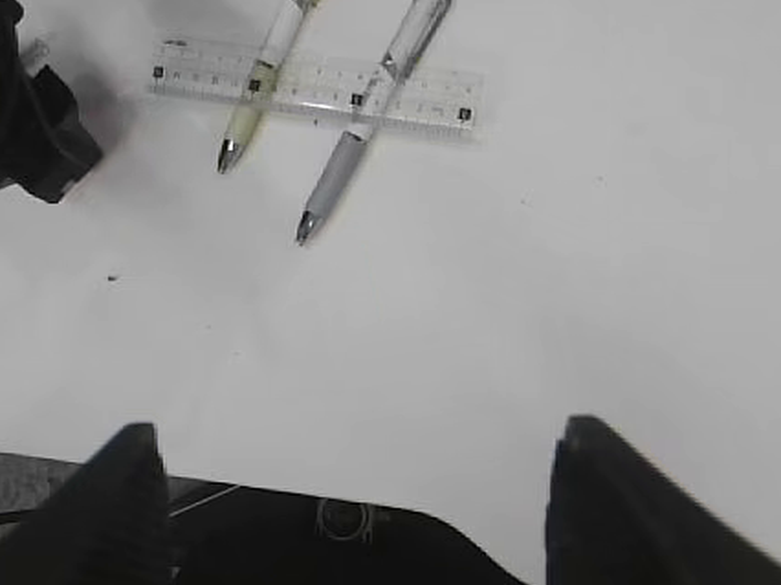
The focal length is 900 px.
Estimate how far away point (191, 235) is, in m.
0.429
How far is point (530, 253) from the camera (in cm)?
38.6
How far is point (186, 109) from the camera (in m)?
0.437
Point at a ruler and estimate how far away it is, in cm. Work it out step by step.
Position in the image: (437, 103)
Edges: (155, 67), (478, 107)
Apparent size = √((478 - 155)² + (107 - 67)²) = 325 px
Physical size ≈ 15.9 cm
Distance = focal length · physical size / apparent size = 900 · 15.9 / 325 = 44.0 cm
